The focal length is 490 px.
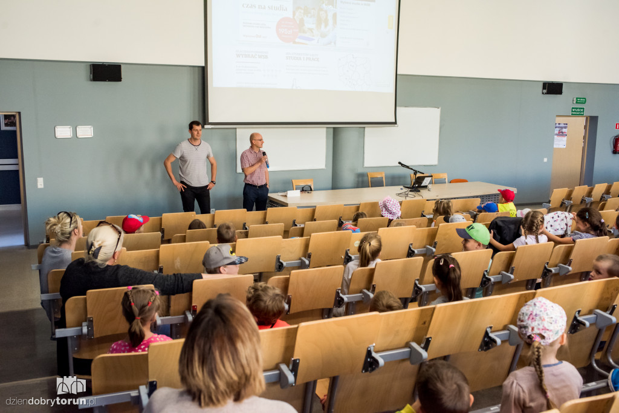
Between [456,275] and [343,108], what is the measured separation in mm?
6580

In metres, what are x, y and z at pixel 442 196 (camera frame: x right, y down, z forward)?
(2.24, -0.17, 8.18)

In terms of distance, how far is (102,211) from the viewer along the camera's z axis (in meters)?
7.76

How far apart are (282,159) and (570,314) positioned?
21.6ft

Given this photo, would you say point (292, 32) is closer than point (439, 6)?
Yes

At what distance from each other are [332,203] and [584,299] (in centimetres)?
467

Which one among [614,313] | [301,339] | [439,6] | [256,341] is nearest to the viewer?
[256,341]

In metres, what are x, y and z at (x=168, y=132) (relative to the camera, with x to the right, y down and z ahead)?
(-2.31, -1.21, 8.00)

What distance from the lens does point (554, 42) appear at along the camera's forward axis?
11.2 metres

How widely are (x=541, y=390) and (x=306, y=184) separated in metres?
6.97

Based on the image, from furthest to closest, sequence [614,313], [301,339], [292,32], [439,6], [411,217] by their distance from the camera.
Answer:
[439,6] > [292,32] > [411,217] > [614,313] > [301,339]

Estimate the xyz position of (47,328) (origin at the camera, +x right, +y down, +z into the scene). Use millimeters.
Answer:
(-2333, 1082, 4344)

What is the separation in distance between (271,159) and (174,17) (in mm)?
2819

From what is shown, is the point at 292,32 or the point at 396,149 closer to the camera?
the point at 292,32

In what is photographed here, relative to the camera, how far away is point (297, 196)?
7.77 meters

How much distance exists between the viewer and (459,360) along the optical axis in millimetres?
2727

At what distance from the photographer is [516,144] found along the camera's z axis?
1139 centimetres

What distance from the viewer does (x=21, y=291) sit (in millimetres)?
5375

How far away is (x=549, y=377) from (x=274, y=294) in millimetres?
1330

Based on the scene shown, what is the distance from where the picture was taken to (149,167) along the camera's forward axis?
7977 mm

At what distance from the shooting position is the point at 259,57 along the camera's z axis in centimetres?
820

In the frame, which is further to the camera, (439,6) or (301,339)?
(439,6)

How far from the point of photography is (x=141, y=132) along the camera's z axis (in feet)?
25.7
